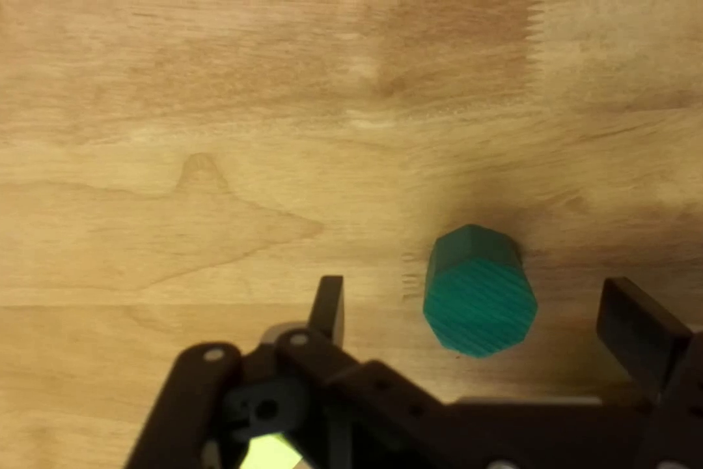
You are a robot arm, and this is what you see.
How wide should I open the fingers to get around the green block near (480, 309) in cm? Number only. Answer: 3.8
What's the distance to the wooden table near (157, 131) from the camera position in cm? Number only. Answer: 20.2
